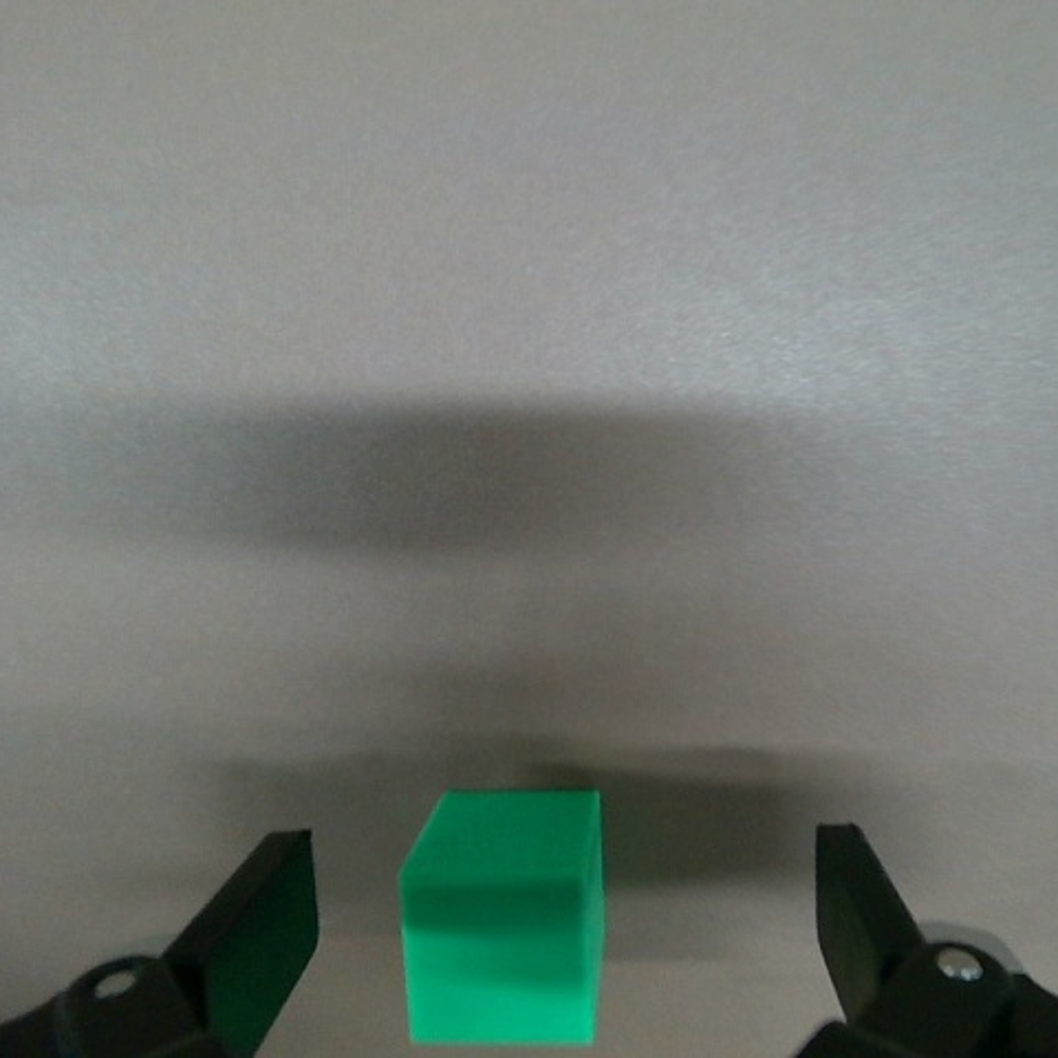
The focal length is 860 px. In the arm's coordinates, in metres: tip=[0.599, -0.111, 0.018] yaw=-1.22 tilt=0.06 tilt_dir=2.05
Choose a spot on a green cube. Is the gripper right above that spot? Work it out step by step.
Green cube: pixel (501, 918)
Going straight down, the gripper lands at: (566, 842)
Error right in the image ~ -0.010 m
Error up in the image ~ -0.006 m
Image right, in the arm's axes = (cos(yaw), sin(yaw)) = (cos(-1.22), sin(-1.22)) = (0.344, -0.939)
Image up, in the arm's axes = (-sin(yaw), cos(yaw)) = (0.939, 0.344)
Move = error right * image right + error up * image up = -0.010 * (0.344, -0.939) + (-0.006) * (0.939, 0.344) = (-0.009, 0.007) m
Goal = tip + move = (0.599, -0.111) + (-0.009, 0.007) = (0.590, -0.104) m
Length of the move = sqrt((-0.009)**2 + 0.007**2) = 0.011 m
Lined up (within 0.02 m)? 0.011 < 0.02, so yes
